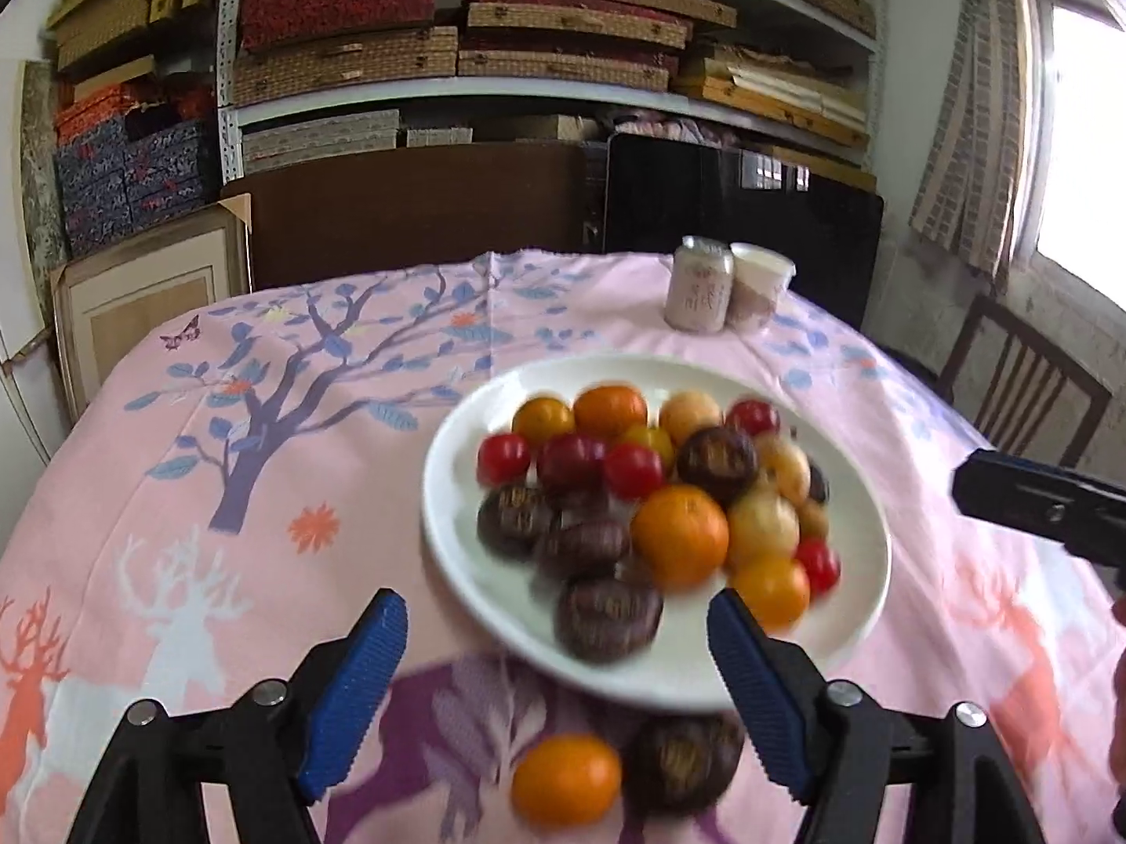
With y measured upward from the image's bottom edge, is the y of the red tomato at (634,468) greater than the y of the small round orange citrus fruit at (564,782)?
yes
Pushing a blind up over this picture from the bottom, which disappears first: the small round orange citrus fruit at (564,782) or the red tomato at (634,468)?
the small round orange citrus fruit
